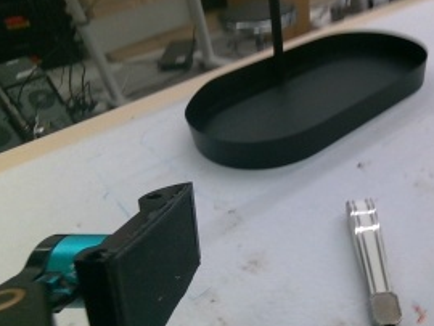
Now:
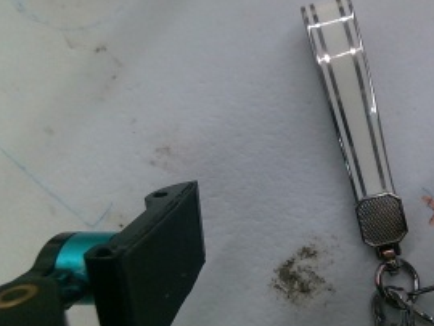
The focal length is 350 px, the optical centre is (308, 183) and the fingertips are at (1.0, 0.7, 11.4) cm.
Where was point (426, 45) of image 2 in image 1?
[413, 230]
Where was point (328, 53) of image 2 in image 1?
[362, 226]
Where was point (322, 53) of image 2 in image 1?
[358, 226]
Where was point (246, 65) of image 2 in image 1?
[312, 228]
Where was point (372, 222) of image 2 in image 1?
[380, 308]
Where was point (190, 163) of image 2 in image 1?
[268, 271]
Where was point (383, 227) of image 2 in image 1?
[387, 311]
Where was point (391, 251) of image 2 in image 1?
out of view
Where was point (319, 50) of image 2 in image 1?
[356, 224]
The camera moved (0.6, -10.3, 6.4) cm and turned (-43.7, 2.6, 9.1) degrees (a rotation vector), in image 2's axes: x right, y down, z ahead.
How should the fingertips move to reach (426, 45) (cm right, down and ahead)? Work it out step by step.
In image 1: (413, 230)
Lens distortion: small
With the camera's turn undone = (413, 230) rotated by (43.7, -2.6, -9.1) degrees = (401, -92)
Parallax in y = -92 - 45 = -137 px
Pixels from centre = -92 - 183 = -275 px
Depth = (focal length * move down - pixels from centre * move ahead) / parallax = (350 * (-10.3) - (-275) * 6.4) / (-137) = (-3605 - (-1760)) / (-137) = -1845 / (-137) = 13.5 cm
Right of the camera = (x - centre x) * depth / focal length = (426 - 308) * 13.5 / 350 = 4.6 cm
Down from the camera = (y - centre y) * depth / focal length = (45 - 183) * 13.5 / 350 = -5.3 cm
Offset = (right, down, depth) - fingertips = (4.6, -5.3, 13.5) - (1.0, 0.7, 11.4) = (3.6, -6.0, 2.1) cm
If I closed now, would that point be between the fingertips? no
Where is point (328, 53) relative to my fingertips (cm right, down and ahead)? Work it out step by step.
In image 1: (362, 226)
Lens distortion: small
With the camera's turn undone = (362, 226) rotated by (43.7, -2.6, -9.1) degrees = (338, -87)
Parallax in y = -87 - 53 = -140 px
Pixels from centre = -87 - 183 = -270 px
Depth = (focal length * move down - pixels from centre * move ahead) / parallax = (350 * (-10.3) - (-270) * 6.4) / (-140) = (-3605 - (-1728)) / (-140) = -1877 / (-140) = 13.4 cm
Right of the camera = (x - centre x) * depth / focal length = (328 - 308) * 13.4 / 350 = 0.8 cm
Down from the camera = (y - centre y) * depth / focal length = (53 - 183) * 13.4 / 350 = -5.0 cm
Offset = (right, down, depth) - fingertips = (0.8, -5.0, 13.4) - (1.0, 0.7, 11.4) = (-0.2, -5.7, 2.0) cm
If I closed now, would that point be between the fingertips? no
